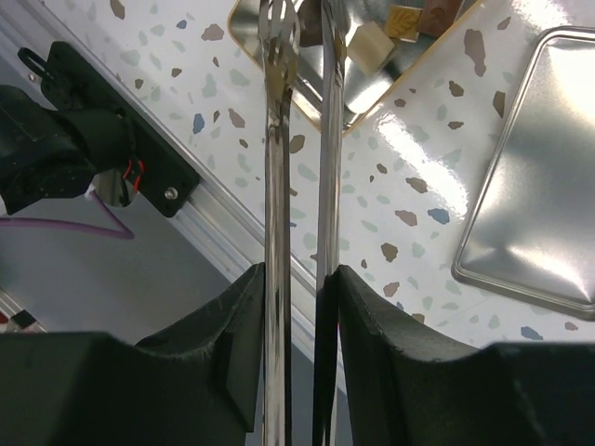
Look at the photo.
If you measured from the camera, would point [469, 280] or point [216, 258] be closer? Answer: Point [469, 280] is closer.
How far into the scene is point [98, 160], counting from the camera? Roughly is fine. Answer: Its depth is about 33cm.
Of point [482, 153] and point [172, 285], is the latter farther from the camera? Answer: Yes.
Compute the depth of point [182, 71] in camera coordinates. Roughly is fine. Answer: It's about 33cm away.
depth of point [398, 111]
Roughly is fine. Answer: Estimated at 28cm.
Find the real distance, not the image one, between point [98, 160] and point [482, 153]. Roughly is fine. Answer: Around 33cm.
